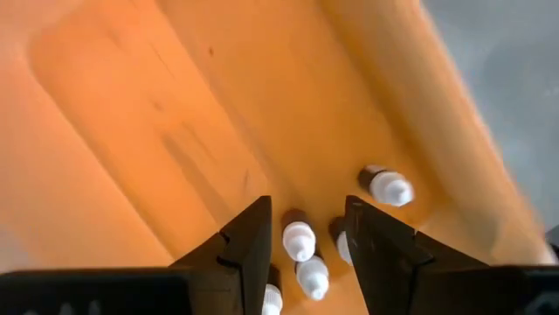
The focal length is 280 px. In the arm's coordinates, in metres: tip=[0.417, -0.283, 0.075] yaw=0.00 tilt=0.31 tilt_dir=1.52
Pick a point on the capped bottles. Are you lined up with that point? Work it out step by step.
Capped bottles: pixel (299, 239)
Spot straight below the gripper: (298, 180)
Error right in the image ≈ -0.002 m
Error up in the image ≈ -0.026 m
Image right, in the arm's axes = (cos(yaw), sin(yaw)) = (cos(0.00), sin(0.00)) = (1.000, 0.000)
Image up, in the arm's axes = (-sin(yaw), cos(yaw)) = (0.000, 1.000)
Move = error right × image right + error up × image up = -0.002 × (1.000, 0.000) + (-0.026) × (0.000, 1.000) = (-0.002, -0.026) m
New position = tip + move = (0.417, -0.283) + (-0.002, -0.026) = (0.415, -0.309) m
Distance to move = √((-0.002)² + (-0.026)²) = 0.026 m
Lined up (within 0.02 m)? 0.026 ≥ 0.02, so no
